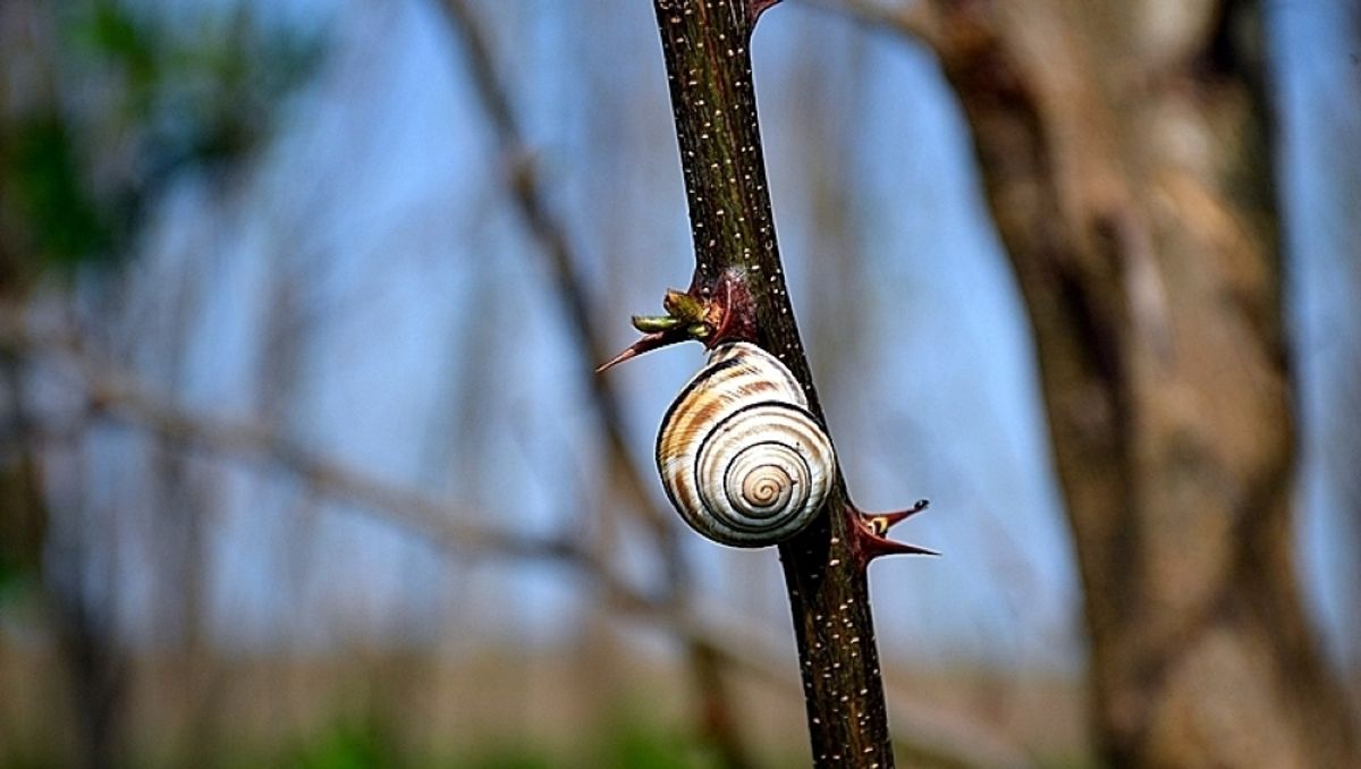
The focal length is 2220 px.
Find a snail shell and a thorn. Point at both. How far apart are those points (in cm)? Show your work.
Snail shell: at (744, 450), depth ~ 24.3 cm
Thorn: at (878, 532), depth ~ 23.5 cm
Offset in the image plane ~ 1.6 cm
Depth offset = 24.3 - 23.5 = 0.8 cm
Distance = sqrt(offset in the image plane**2 + depth offset**2) = sqrt(1.6**2 + 0.8**2) = 1.8 cm
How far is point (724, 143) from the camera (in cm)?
22.4
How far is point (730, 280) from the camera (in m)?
0.222
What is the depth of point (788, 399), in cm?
22.5
